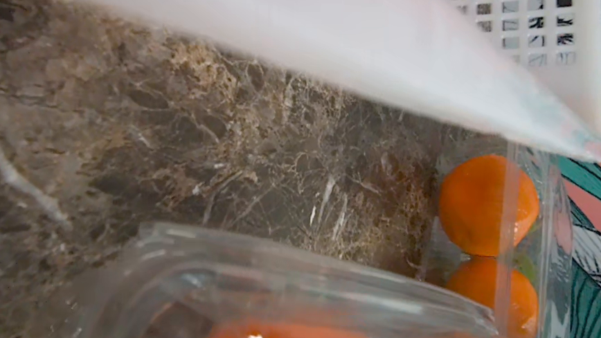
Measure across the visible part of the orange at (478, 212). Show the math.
True span ≈ 6.2 cm
Edge pixels: (451, 240), (521, 171)
Span in pixels = √((521 - 451)² + (240 - 171)²) = 98 px
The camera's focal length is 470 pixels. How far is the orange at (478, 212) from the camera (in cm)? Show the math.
Depth = focal length × true span / span in pixels = 470 × 6.2 / 98 = 29.7 cm
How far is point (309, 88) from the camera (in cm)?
21.6
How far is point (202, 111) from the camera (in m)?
0.163
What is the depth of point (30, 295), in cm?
11.6
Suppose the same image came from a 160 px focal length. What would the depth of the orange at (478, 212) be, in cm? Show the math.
Depth = focal length × true span / span in pixels = 160 × 6.2 / 98 = 10.1 cm
